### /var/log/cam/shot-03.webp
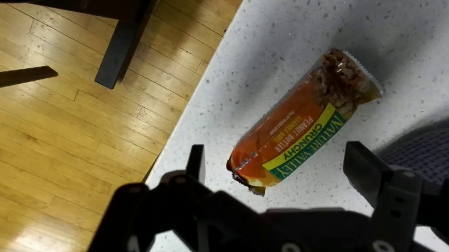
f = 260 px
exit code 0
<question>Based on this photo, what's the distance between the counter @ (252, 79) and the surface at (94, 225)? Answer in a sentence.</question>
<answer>The segment joining the counter @ (252, 79) and the surface at (94, 225) has a length of 52.2 inches.</answer>
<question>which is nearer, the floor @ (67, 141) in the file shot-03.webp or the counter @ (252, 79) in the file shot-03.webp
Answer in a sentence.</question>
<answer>Of the counter @ (252, 79) in the file shot-03.webp and the floor @ (67, 141) in the file shot-03.webp, the one nearer the lens is the counter.</answer>
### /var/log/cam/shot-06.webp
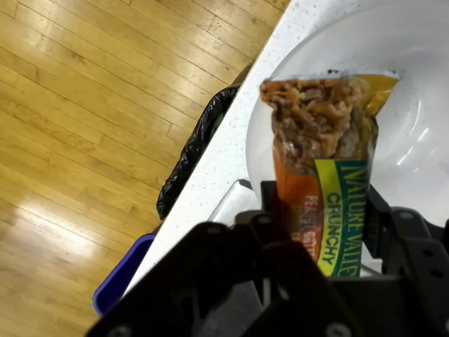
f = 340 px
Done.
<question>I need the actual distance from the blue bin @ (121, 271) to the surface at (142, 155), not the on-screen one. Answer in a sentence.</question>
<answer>The blue bin @ (121, 271) and the surface at (142, 155) are 19.5 inches apart.</answer>
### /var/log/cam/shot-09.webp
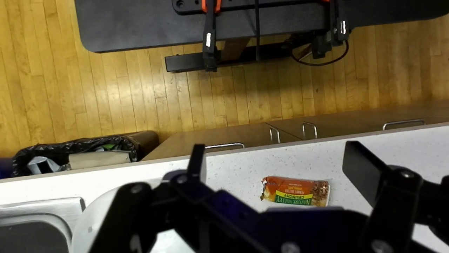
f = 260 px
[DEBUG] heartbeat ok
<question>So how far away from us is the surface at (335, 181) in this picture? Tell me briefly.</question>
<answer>The surface at (335, 181) is at a depth of 19.0 inches.</answer>
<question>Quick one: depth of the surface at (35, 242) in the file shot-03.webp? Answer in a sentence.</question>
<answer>Looking through the camera, the surface at (35, 242) in the file shot-03.webp is about 49.5 inches away.</answer>
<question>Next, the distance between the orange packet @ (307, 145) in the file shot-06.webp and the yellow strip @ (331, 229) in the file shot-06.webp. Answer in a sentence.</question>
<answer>A string stretched from the orange packet @ (307, 145) in the file shot-06.webp to the yellow strip @ (331, 229) in the file shot-06.webp would measure 1.4 inches.</answer>
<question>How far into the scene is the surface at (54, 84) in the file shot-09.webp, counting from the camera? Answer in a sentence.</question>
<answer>The surface at (54, 84) in the file shot-09.webp is at a depth of 49.5 inches.</answer>
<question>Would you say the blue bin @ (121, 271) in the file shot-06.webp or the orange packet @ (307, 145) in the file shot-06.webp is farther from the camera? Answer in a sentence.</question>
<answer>Of the pair the blue bin @ (121, 271) in the file shot-06.webp and the orange packet @ (307, 145) in the file shot-06.webp, the one farther out is the blue bin.</answer>
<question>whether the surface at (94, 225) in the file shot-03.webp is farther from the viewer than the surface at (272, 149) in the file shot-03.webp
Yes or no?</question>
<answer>yes</answer>
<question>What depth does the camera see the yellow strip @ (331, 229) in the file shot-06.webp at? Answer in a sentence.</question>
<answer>The range from the camera to the yellow strip @ (331, 229) in the file shot-06.webp is 5.5 inches.</answer>
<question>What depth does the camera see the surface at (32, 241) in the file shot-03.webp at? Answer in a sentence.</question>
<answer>The depth of the surface at (32, 241) in the file shot-03.webp is 49.4 inches.</answer>
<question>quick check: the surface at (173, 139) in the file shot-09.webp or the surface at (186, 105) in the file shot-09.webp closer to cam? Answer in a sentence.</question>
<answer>Of the surface at (173, 139) in the file shot-09.webp and the surface at (186, 105) in the file shot-09.webp, the lower depth value goes to the surface at (173, 139) in the file shot-09.webp.</answer>
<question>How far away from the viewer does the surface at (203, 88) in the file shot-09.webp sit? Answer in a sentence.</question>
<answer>The range from the camera to the surface at (203, 88) in the file shot-09.webp is 51.2 inches.</answer>
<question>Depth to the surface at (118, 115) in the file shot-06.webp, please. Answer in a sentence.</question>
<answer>The surface at (118, 115) in the file shot-06.webp has a depth from the camera of 50.2 inches.</answer>
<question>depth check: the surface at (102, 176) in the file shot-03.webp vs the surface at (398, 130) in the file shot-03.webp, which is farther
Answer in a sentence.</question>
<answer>Between the surface at (398, 130) in the file shot-03.webp and the surface at (102, 176) in the file shot-03.webp, the one that lies farther from the camera is the surface at (102, 176) in the file shot-03.webp.</answer>
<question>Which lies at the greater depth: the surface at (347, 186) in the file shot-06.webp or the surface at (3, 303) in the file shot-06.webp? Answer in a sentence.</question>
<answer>As for the surface at (347, 186) in the file shot-06.webp and the surface at (3, 303) in the file shot-06.webp, the farther away is the surface at (3, 303) in the file shot-06.webp.</answer>
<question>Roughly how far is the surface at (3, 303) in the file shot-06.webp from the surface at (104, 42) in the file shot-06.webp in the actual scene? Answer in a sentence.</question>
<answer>The straight-line distance between the surface at (3, 303) in the file shot-06.webp and the surface at (104, 42) in the file shot-06.webp is 55.7 inches.</answer>
